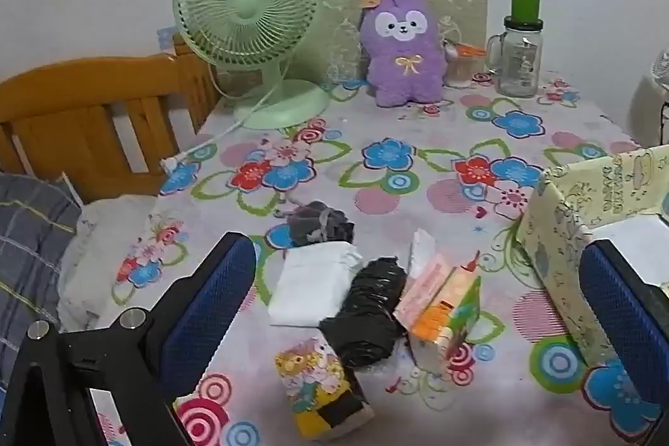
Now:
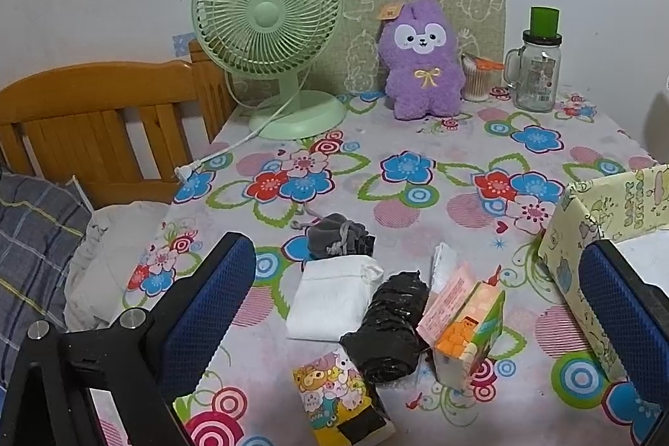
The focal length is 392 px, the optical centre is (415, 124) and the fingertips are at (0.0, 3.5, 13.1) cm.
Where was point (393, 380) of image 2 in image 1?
[370, 364]
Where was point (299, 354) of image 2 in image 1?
[282, 341]
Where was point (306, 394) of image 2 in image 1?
[287, 379]
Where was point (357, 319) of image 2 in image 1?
[336, 305]
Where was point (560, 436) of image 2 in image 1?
[540, 422]
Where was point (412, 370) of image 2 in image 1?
[389, 354]
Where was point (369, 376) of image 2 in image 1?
[347, 360]
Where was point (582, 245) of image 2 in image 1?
[560, 232]
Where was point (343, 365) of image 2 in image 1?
[322, 349]
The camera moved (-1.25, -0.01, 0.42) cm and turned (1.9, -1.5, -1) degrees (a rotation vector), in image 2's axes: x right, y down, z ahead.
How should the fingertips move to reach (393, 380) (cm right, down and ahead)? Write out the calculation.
Match in image 1: (370, 364)
Lens distortion: too large to triangulate
Depth by eye ≈ 23.3 cm
Right of the camera ≈ -1.5 cm
Down from the camera ≈ 18.0 cm
From the fingertips = (right, down, depth) - fingertips = (-1.5, 18.0, 23.3) - (0.0, 3.5, 13.1) = (-1.5, 14.5, 10.2) cm
Between the fingers? no
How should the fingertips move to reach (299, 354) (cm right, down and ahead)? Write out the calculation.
Match in image 1: (282, 341)
Lens distortion: too large to triangulate
Depth by eye ≈ 27.0 cm
Right of the camera ≈ -9.4 cm
Down from the camera ≈ 18.8 cm
From the fingertips = (right, down, depth) - fingertips = (-9.4, 18.8, 27.0) - (0.0, 3.5, 13.1) = (-9.4, 15.3, 13.9) cm
Between the fingers? no
